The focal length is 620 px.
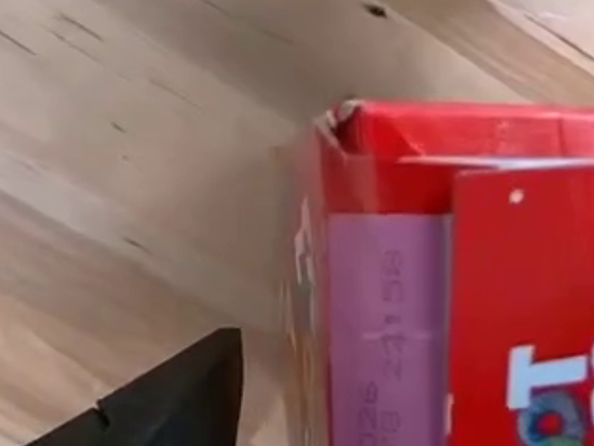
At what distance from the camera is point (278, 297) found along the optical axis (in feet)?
0.606

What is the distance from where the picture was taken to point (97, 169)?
178 mm

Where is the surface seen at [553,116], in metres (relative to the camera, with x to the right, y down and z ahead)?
(0.027, -0.011, 0.062)

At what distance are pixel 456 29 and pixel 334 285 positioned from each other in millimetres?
141

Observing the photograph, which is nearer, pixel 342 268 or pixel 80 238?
pixel 342 268

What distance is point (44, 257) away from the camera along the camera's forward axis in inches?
7.07

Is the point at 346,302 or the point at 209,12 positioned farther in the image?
the point at 209,12

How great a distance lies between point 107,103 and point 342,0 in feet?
0.238

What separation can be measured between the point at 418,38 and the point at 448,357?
139 mm

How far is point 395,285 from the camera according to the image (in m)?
0.060

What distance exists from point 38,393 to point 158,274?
0.050 meters

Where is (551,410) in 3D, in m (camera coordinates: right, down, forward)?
(0.027, 0.020, 0.061)

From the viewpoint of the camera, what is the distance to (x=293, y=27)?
0.178 metres

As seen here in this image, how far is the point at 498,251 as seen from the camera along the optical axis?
59mm

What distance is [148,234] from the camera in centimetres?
18.1

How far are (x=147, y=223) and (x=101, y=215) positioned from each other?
0.042 feet

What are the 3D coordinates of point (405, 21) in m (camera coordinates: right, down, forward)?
(0.032, -0.058, 0.179)

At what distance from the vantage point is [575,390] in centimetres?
6.2

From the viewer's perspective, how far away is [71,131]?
177 mm

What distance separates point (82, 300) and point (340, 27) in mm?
108

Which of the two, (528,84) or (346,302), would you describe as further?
(528,84)
